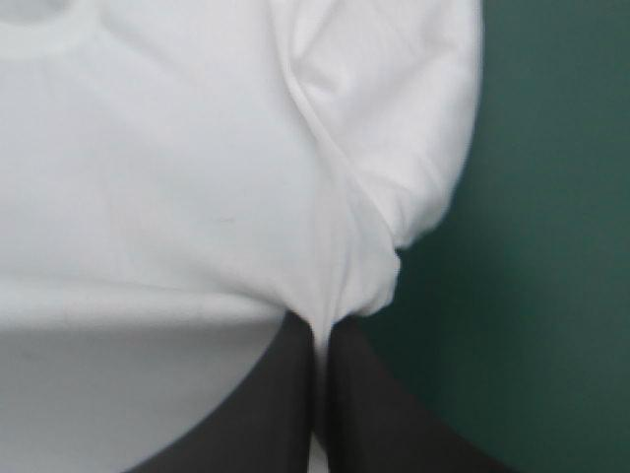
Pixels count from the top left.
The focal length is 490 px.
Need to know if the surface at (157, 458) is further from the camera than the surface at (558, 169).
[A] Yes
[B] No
[B]
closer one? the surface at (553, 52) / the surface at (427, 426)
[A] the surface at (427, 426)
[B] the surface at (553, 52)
[A]
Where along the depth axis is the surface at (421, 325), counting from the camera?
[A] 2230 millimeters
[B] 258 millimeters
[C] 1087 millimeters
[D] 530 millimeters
[B]
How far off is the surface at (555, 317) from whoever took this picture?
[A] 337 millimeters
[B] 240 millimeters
[B]
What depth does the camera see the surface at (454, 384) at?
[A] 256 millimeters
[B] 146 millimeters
[A]
